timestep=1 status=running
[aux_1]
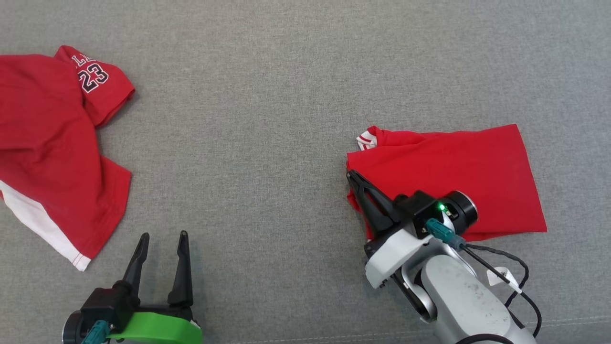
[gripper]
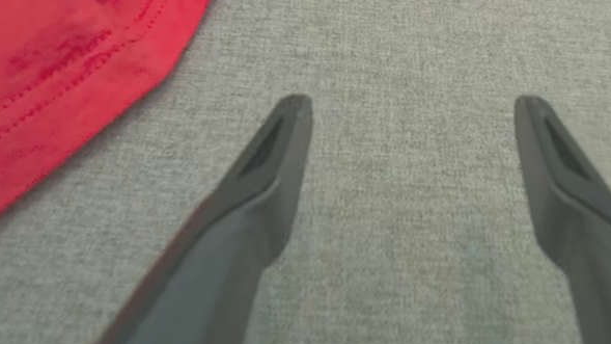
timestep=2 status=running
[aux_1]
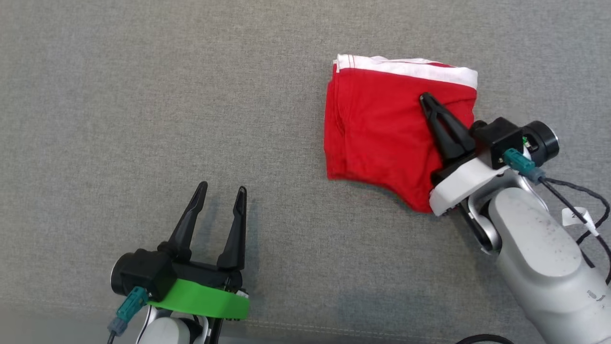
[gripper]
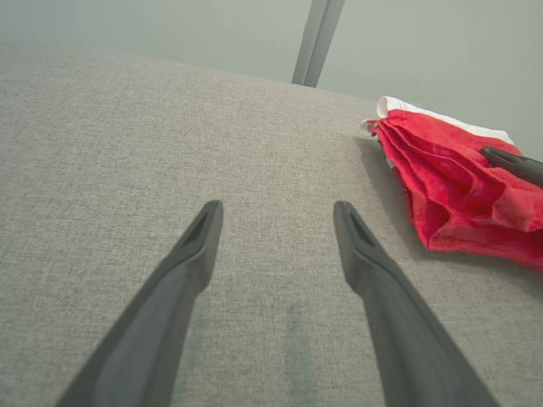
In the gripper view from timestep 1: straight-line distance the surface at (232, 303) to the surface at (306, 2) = 12.2 cm.
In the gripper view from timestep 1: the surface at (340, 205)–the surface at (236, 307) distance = 6.2 cm.
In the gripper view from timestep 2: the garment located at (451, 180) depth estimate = 19.8 cm.
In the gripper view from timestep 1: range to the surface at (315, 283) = 12.8 cm.
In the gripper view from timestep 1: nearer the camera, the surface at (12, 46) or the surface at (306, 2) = The surface at (12, 46).
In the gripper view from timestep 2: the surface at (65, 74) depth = 25.5 cm.
